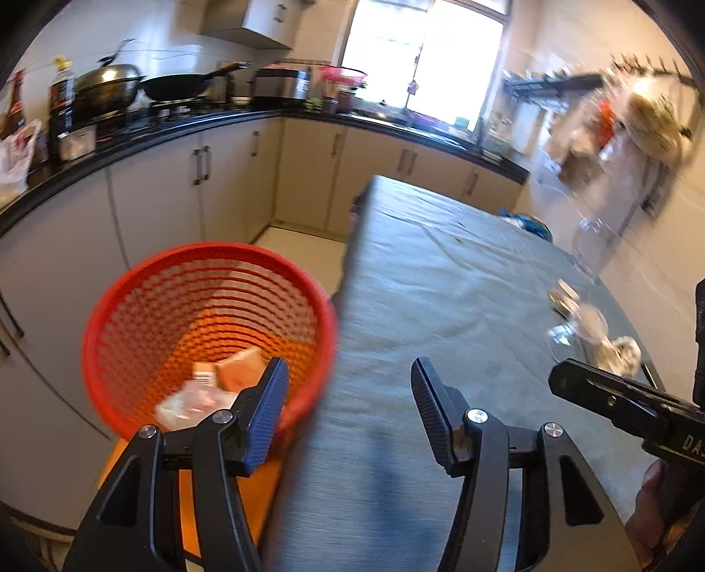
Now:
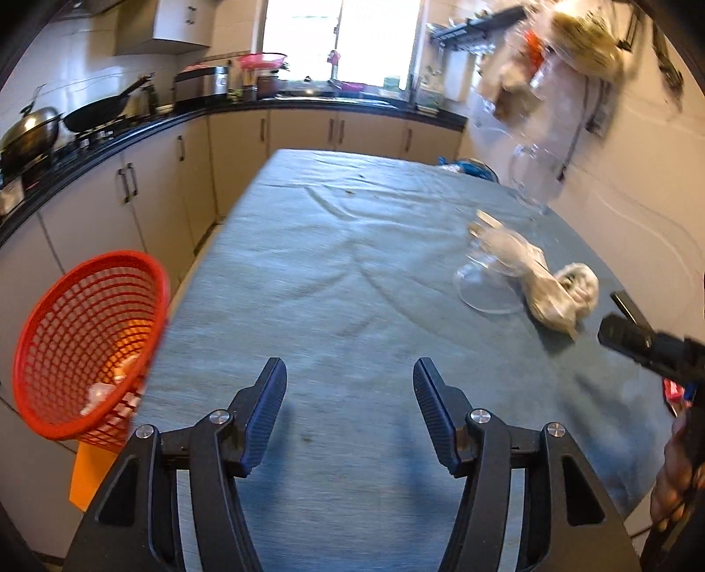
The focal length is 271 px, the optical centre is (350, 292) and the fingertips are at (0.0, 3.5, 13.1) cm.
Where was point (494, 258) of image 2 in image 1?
[581, 327]
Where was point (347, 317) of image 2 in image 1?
[487, 360]
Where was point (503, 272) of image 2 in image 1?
[585, 338]
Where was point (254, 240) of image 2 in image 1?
[395, 271]
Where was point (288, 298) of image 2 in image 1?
[442, 335]
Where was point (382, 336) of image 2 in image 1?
[511, 378]
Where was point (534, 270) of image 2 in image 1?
[601, 339]
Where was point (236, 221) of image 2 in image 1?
[373, 247]
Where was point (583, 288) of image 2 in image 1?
[629, 358]
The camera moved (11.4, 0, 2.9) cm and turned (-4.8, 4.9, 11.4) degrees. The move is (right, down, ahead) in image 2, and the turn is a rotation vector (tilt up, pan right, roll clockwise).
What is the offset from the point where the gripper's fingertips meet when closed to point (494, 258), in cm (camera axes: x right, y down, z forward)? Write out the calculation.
Match in image 1: (581, 327)
Lens distortion: too large to triangulate
Depth by eye ≈ 20.2 cm
Right of the camera ≈ 12.0 cm
Down from the camera ≈ -2.8 cm
From the fingertips = (right, down, depth) − fingertips = (12.0, -2.8, 20.2) − (0.0, 3.5, 13.1) = (12.0, -6.3, 7.1) cm
Between the fingers? no
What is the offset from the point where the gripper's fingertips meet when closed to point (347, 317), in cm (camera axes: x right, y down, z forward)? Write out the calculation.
Match in image 1: (487, 360)
Lens distortion: too large to triangulate
Depth by eye ≈ 20.0 cm
Right of the camera = (x − centre x) × depth ÷ focal length = (347 − 350) × 20.0 ÷ 271 = -0.2 cm
Down from the camera = (y − centre y) × depth ÷ focal length = (317 − 292) × 20.0 ÷ 271 = 1.8 cm
From the fingertips = (right, down, depth) − fingertips = (-0.2, 1.8, 20.0) − (0.0, 3.5, 13.1) = (-0.2, -1.7, 6.9) cm
Between the fingers? no
